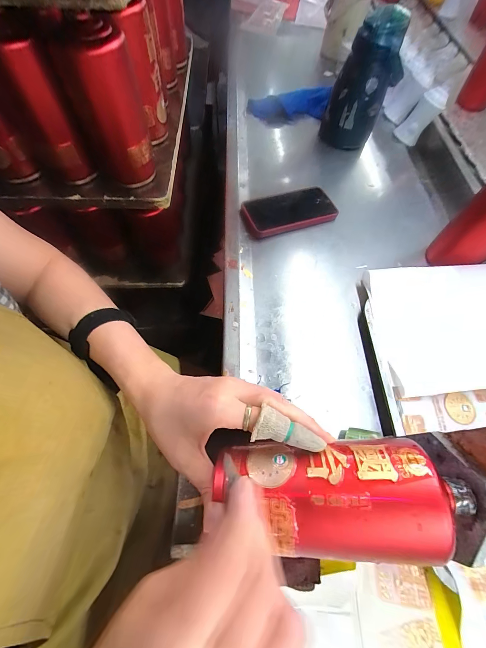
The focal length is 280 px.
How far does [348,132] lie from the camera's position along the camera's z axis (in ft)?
2.055

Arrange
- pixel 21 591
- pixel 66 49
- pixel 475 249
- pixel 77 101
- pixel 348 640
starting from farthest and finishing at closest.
pixel 475 249 > pixel 77 101 > pixel 66 49 > pixel 348 640 > pixel 21 591

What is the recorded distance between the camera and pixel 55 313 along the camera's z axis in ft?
0.960

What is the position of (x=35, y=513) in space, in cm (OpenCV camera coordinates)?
(-12.2, 11.1, 16.2)

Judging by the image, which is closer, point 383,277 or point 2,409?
point 2,409

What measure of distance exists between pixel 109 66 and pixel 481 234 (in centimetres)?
55.0

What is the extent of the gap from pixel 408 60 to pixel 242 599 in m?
1.057

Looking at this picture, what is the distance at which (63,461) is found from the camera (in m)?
0.181

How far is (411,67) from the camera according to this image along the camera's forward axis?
0.702 m

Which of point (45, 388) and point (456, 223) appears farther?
point (456, 223)

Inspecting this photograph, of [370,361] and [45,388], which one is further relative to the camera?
[370,361]

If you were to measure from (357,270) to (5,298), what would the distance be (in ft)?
1.524

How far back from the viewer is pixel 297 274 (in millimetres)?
445

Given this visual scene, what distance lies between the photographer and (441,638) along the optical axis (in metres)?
0.259

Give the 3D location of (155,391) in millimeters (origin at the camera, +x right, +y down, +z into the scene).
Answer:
(-80, 62, 251)

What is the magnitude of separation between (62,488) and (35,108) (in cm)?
44.5

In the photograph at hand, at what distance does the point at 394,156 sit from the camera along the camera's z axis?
698mm

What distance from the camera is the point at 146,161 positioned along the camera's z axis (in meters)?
0.414

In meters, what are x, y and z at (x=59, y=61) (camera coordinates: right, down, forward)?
(-0.203, -0.291, 0.305)

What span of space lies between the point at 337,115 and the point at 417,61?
12.01 inches

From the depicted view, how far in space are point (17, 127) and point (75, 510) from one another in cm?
46.5

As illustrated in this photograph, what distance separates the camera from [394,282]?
1.478 ft

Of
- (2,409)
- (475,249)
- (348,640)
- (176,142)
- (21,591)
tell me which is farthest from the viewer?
(176,142)
